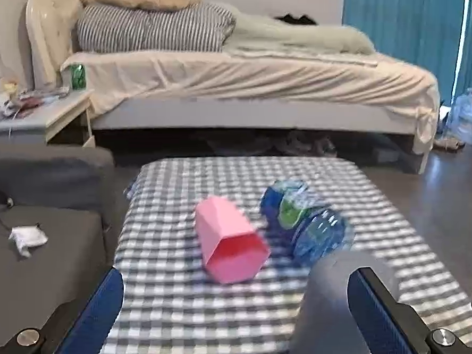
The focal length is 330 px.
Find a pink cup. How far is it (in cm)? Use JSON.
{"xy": [233, 246], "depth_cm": 31.6}
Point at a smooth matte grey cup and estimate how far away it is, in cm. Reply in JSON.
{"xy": [327, 350], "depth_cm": 20.4}
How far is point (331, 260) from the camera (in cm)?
22.0
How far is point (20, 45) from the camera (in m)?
1.224
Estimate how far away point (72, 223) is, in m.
0.734
